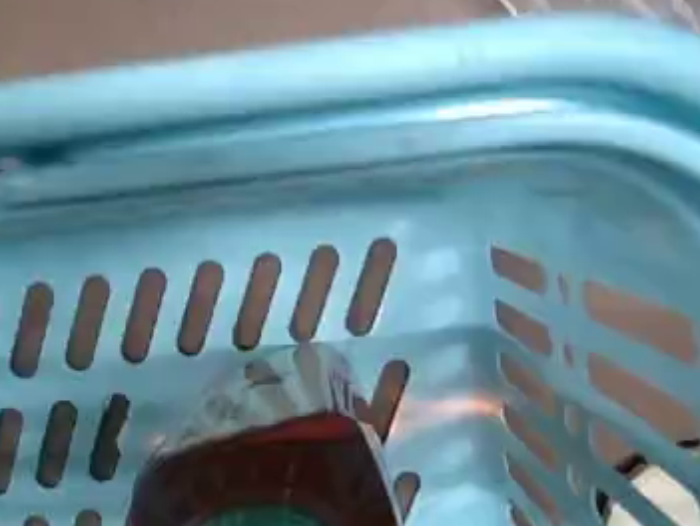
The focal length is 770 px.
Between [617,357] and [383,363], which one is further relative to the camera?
[383,363]

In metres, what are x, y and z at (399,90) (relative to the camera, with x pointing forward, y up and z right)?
(0.110, 0.024, 0.007)

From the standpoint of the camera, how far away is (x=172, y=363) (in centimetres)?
29.4

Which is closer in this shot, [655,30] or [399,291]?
[655,30]

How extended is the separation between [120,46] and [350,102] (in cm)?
19.4

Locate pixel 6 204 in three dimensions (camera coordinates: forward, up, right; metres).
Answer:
(0.118, 0.009, -0.053)

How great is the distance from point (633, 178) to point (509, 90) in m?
0.03

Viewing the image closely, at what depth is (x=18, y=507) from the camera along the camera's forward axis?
11.74 inches

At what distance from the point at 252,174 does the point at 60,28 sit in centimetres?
19.4

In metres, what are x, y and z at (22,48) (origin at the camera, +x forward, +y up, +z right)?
(0.278, 0.076, -0.117)

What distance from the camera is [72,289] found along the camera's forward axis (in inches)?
11.32

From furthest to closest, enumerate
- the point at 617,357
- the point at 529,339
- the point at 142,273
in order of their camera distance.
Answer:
the point at 142,273 > the point at 529,339 > the point at 617,357

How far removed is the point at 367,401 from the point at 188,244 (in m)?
0.09

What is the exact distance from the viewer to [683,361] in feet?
0.51

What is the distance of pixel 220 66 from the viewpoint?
11.0cm

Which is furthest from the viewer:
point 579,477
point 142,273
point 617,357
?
point 142,273

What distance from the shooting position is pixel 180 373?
0.29 meters

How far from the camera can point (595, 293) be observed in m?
0.19

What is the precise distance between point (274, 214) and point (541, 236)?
0.10 metres

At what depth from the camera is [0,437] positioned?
0.29 metres

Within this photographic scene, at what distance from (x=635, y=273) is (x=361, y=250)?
13.6 centimetres

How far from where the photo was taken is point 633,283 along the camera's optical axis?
17.0cm

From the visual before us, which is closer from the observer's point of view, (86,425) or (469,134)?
(469,134)
